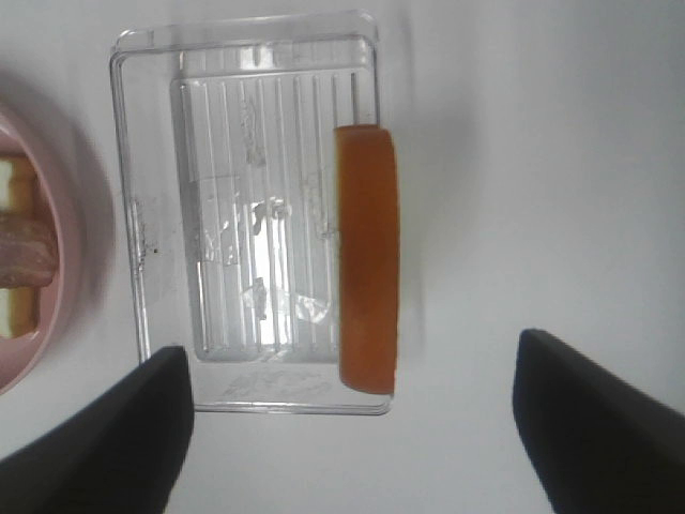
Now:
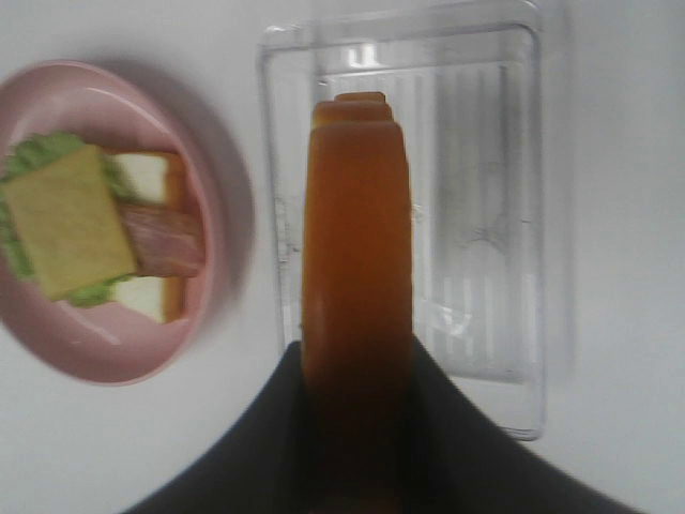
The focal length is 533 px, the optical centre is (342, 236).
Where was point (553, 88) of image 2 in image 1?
[395, 94]
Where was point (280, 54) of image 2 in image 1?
[134, 56]
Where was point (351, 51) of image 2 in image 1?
[212, 55]
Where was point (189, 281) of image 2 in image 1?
[42, 290]
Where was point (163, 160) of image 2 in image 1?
[9, 164]
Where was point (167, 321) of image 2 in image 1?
[16, 335]
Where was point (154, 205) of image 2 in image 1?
[0, 212]
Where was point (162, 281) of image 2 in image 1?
[8, 292]
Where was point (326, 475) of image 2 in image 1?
moved
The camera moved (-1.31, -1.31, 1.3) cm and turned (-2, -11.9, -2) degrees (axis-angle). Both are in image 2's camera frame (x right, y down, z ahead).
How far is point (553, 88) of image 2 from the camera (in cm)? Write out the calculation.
In image 1: (395, 94)
Lens distortion: small
Corrected for the turn = (395, 94) rotated by (2, 11.9, 2) degrees = (518, 71)
Shift in x = 518 - 553 = -35 px
Pixels from centre = 518 - 342 = 176 px
Depth = (focal length * move right - pixels from centre * move ahead) / shift = (533 * (-1.31) - 176 * 1.3) / (-35) = (-698.23 - 228.8) / (-35) = -927.03 / (-35) = 26.5 cm
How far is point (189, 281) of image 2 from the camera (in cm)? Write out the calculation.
In image 1: (42, 290)
Lens distortion: small
Corrected for the turn = (42, 290) rotated by (2, 11.9, 2) degrees = (174, 260)
Shift in y = 260 - 281 = -21 px
Pixels from centre = 260 - 236 = 24 px
Depth = (focal length * move down - pixels from centre * move ahead) / shift = (533 * (-1.31) - 24 * 1.3) / (-21) = (-698.23 - 31.2) / (-21) = -729.43 / (-21) = 34.7 cm
